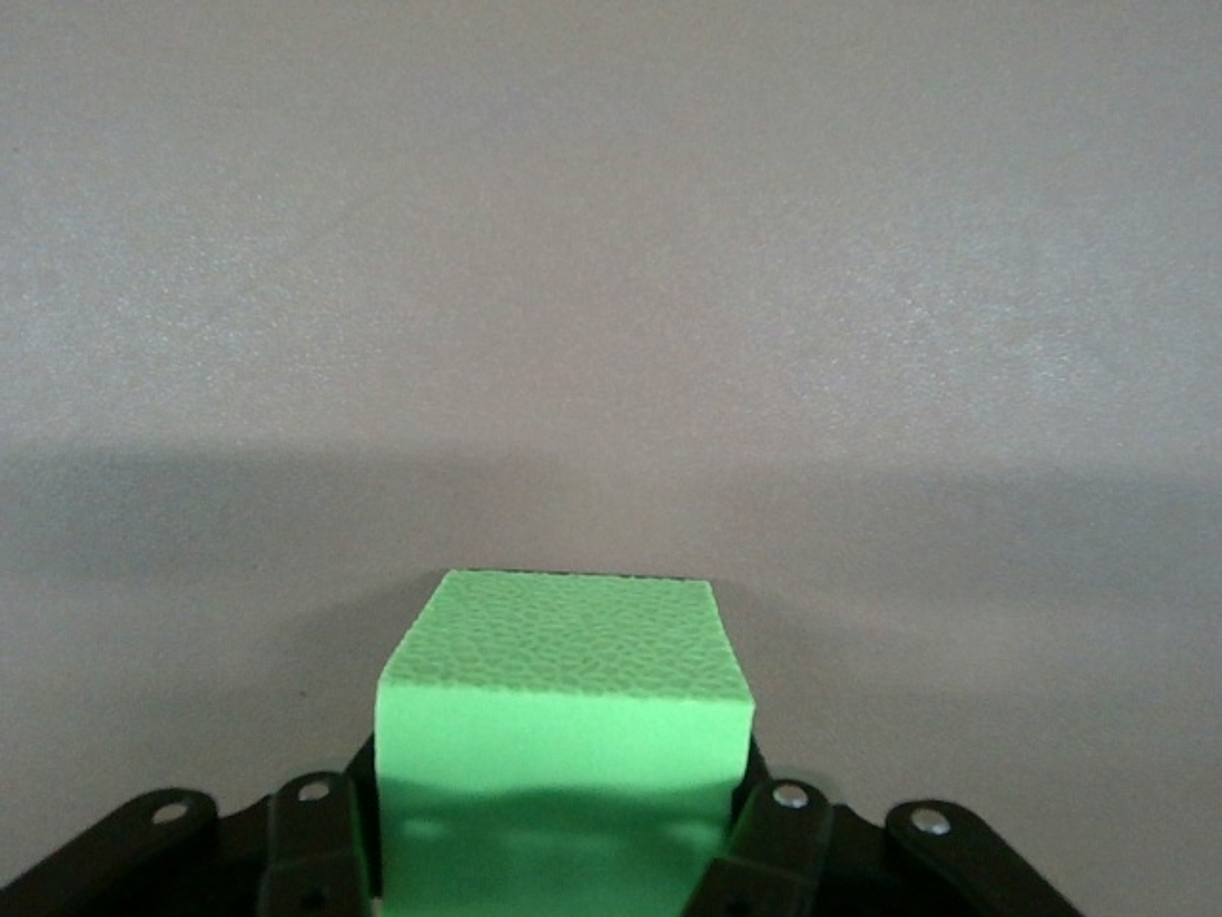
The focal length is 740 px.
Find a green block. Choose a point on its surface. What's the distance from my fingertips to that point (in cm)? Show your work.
Where the fingertips would meet: at (570, 746), depth ≈ 16.4 cm
Green block: at (562, 725), depth ≈ 11.2 cm
Ahead = object depth − fingertip depth = 11.2 − 16.4 = -5.2 cm
Right of the fingertips ≈ 0.2 cm
Down from the fingertips ≈ -2.3 cm
Distance = √(ahead² + right² + down²) = √((-5.2)² + 0.2² + (-2.3)²) = 5.7 cm
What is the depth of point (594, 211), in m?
0.17
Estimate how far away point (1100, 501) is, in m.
0.17
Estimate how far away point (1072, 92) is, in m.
0.17
